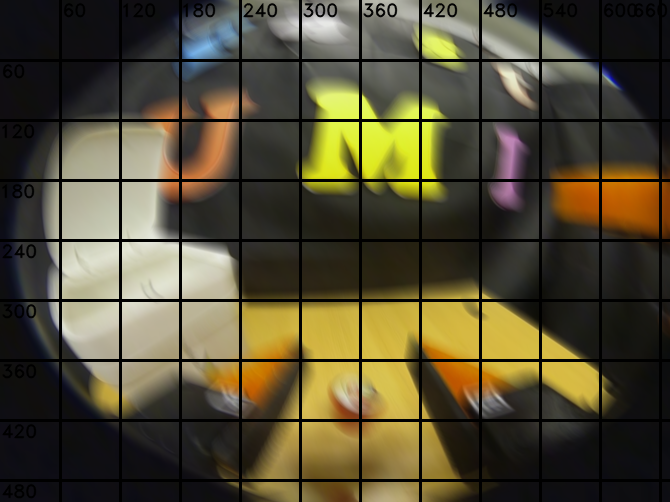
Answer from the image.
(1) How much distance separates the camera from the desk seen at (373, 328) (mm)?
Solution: 489
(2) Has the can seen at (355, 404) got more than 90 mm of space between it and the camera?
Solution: Yes.
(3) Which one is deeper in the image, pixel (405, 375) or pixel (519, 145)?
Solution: pixel (519, 145)
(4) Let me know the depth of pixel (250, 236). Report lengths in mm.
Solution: 473
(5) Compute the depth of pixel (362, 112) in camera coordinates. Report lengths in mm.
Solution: 422
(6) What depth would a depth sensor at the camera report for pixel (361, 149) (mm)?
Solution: 449
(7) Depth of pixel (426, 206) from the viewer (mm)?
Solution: 515
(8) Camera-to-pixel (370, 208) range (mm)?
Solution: 496
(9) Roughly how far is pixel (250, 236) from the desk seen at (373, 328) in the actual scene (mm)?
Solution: 369
